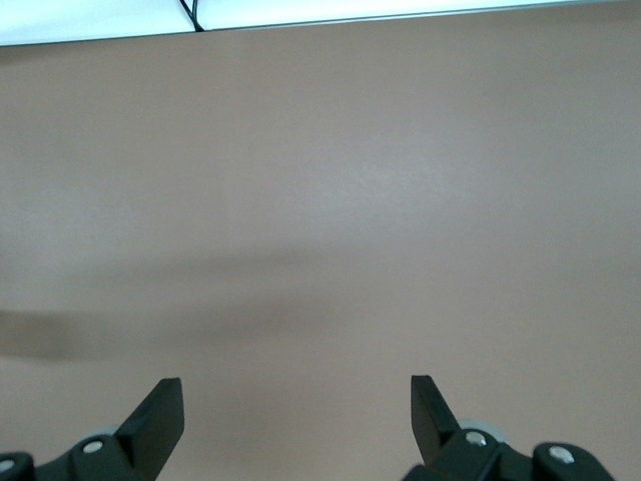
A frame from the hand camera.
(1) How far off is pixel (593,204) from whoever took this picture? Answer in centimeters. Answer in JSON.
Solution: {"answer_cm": 59.9}
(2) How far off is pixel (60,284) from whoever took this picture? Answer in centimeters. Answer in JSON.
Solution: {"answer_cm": 61.4}
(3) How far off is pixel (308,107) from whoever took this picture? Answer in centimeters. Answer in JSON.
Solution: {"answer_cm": 59.1}
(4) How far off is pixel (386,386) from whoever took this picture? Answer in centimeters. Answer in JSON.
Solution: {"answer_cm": 62.2}
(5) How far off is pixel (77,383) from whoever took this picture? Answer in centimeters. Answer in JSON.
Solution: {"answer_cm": 62.5}
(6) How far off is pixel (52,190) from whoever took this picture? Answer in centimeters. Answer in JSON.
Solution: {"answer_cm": 60.3}
